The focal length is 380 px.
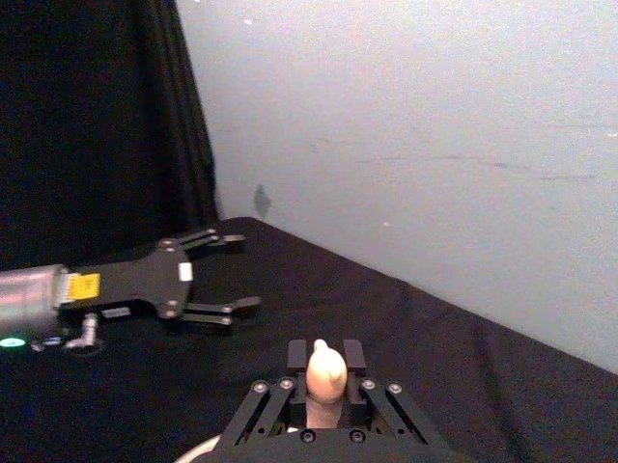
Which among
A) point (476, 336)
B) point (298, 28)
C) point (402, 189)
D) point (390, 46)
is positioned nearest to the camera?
point (476, 336)

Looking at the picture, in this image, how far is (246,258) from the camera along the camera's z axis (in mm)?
646

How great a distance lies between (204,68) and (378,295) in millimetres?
615

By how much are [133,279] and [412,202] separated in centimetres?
32.8

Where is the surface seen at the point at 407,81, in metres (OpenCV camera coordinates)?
(0.113, -0.169, 0.426)

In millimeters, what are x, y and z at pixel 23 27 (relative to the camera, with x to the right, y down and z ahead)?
(-526, -381, 703)

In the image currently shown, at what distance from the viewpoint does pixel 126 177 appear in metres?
0.872

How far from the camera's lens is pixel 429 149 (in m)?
0.431

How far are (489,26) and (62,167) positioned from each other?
811 millimetres

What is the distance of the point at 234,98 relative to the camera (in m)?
0.743

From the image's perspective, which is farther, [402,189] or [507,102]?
[402,189]

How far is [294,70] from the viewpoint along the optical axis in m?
0.575

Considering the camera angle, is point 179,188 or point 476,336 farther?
point 179,188

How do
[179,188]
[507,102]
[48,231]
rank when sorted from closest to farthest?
[507,102] < [48,231] < [179,188]

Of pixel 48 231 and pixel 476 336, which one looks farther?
pixel 48 231

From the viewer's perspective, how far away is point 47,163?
2.527 ft

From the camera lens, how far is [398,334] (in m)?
0.418

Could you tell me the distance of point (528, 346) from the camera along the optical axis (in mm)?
376

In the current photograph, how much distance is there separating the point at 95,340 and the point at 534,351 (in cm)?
39.1

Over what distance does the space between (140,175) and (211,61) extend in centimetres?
31.7

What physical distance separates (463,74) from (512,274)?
21.1 centimetres

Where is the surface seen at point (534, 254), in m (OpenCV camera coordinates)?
(0.224, 0.022, 0.371)

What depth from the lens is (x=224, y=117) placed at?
0.801 metres
